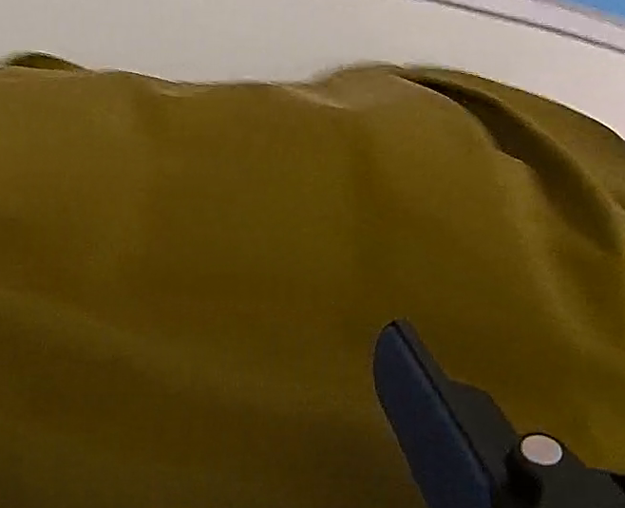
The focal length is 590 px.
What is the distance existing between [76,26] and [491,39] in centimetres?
23.9

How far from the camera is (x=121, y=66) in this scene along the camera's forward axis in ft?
0.996

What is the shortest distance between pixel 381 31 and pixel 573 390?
0.224 meters

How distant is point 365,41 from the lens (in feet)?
1.021

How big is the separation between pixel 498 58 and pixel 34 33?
0.271 m

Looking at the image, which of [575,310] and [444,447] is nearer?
[444,447]

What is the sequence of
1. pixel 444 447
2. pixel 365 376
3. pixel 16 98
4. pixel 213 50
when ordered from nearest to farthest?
pixel 444 447 → pixel 365 376 → pixel 16 98 → pixel 213 50

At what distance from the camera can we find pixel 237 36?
30.1 centimetres

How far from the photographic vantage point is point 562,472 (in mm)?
79

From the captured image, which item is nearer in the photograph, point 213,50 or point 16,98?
point 16,98

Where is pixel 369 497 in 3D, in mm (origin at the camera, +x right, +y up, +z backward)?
(16, -59, -136)

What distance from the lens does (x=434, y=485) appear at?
94 mm

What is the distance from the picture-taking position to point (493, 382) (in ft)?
0.514

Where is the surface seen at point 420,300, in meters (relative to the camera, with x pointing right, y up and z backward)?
(0.031, -0.014, -0.168)

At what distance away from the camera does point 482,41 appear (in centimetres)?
31.8

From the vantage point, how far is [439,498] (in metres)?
0.091

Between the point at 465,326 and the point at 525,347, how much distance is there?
19 millimetres

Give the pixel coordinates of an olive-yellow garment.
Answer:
[139, 286]
